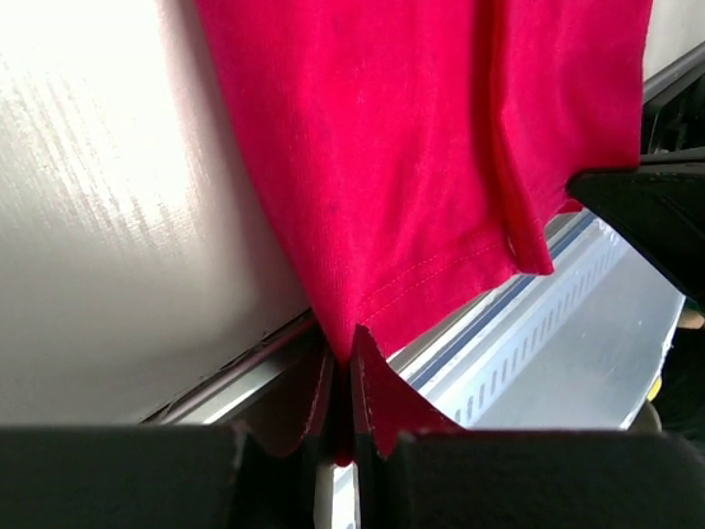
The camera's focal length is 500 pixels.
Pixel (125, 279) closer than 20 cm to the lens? Yes
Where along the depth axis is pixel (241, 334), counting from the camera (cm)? 12.8 cm
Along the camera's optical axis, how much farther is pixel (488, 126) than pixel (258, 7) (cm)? 8.1 cm
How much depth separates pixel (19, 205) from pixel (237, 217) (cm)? 3.4 cm
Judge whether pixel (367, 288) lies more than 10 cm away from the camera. Yes
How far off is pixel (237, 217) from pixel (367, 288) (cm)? 5.2 cm
